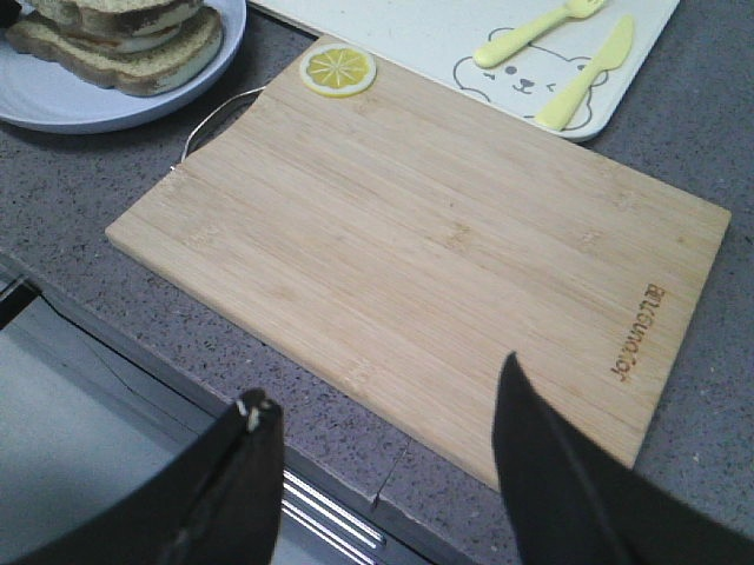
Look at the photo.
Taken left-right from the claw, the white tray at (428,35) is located 4 cm right.
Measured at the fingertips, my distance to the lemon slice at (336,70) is 38 cm.
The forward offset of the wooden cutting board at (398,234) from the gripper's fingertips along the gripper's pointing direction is 26 cm.
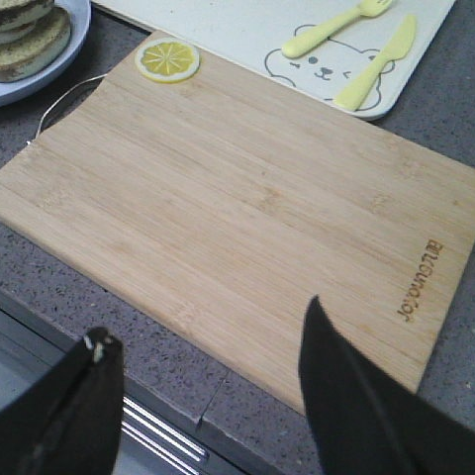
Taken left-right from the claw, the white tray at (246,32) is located 4 cm right.
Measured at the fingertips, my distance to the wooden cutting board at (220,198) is 26 cm.
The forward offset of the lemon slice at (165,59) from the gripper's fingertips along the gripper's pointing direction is 37 cm.
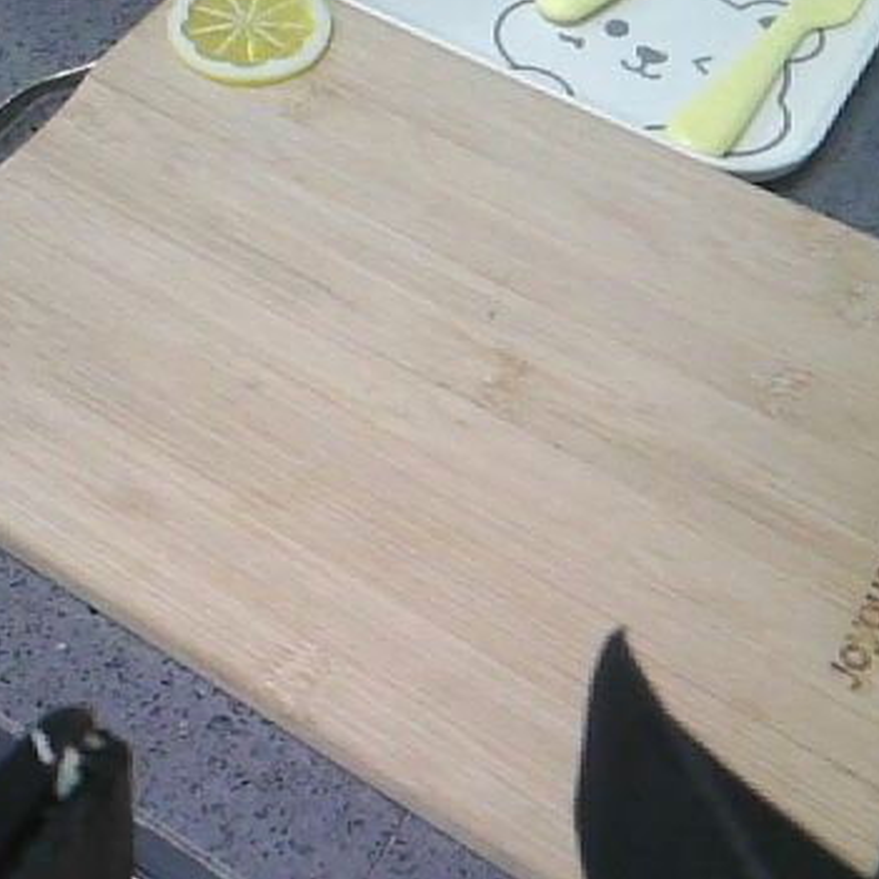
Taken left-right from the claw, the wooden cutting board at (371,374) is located 1 cm right.
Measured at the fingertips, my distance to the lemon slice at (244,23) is 38 cm.
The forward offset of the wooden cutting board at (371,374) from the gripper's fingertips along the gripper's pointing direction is 26 cm.
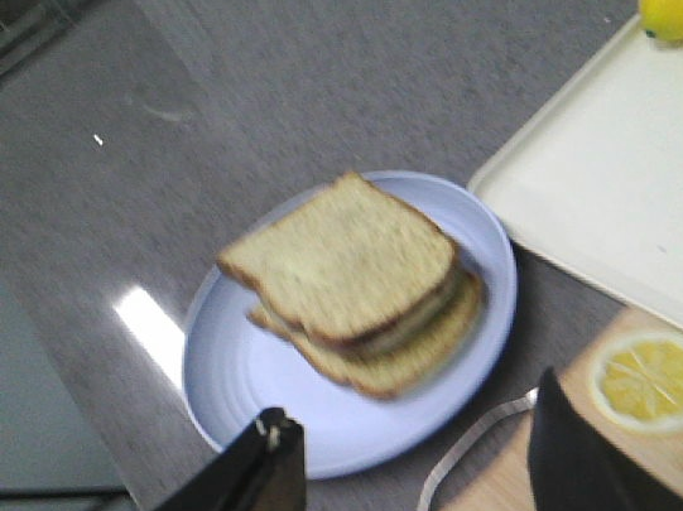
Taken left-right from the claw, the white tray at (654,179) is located 16 cm right.
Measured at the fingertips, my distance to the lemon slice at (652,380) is 23 cm.
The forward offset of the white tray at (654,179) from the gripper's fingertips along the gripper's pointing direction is 30 cm.
